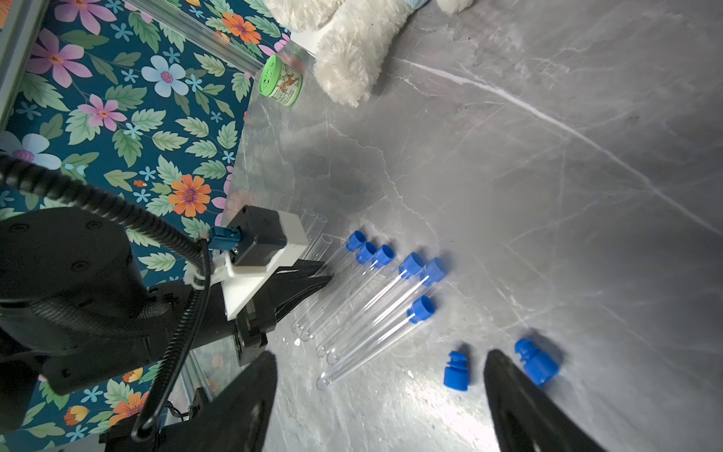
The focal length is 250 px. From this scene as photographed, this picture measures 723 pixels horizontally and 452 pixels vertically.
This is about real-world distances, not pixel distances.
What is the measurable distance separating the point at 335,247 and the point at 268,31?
1.902 feet

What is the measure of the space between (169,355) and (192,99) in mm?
702

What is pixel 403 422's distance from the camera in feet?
0.647

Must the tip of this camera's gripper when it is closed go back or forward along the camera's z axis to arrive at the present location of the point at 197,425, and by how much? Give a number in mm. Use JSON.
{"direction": "back", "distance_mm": 34}

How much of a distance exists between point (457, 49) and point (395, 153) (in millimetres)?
102

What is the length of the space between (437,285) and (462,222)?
0.164 feet

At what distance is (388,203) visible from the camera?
25.5 centimetres

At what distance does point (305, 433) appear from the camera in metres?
0.275

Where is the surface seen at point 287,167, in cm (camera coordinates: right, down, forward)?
(-14.9, -8.6, 44.3)

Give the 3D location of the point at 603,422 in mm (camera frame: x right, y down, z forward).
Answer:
(112, 93, 124)

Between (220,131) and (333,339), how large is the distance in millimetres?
679

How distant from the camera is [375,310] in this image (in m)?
0.239

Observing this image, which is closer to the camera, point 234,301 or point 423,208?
point 234,301

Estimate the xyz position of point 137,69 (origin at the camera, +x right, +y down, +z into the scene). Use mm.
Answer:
(-550, -326, 588)

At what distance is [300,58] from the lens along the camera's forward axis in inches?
19.65

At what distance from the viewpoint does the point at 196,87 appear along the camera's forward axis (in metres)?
0.662

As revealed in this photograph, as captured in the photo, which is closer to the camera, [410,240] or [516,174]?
[516,174]

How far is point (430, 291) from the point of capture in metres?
0.203

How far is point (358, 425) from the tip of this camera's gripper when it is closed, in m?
0.179

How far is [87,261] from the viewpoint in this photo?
0.149 m

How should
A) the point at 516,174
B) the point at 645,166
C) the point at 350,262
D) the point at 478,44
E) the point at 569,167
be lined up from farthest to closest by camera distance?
the point at 350,262, the point at 478,44, the point at 516,174, the point at 569,167, the point at 645,166

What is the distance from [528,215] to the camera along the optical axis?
16.5cm

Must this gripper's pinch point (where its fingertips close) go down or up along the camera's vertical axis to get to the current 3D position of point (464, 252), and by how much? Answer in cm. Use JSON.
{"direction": "up", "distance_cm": 2.8}

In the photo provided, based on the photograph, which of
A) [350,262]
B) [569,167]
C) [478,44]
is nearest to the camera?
[569,167]

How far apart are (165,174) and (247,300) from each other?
638mm

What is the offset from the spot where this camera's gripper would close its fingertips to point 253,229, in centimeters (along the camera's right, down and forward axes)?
(-7.6, -4.5, 6.5)

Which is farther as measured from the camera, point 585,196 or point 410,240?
point 410,240
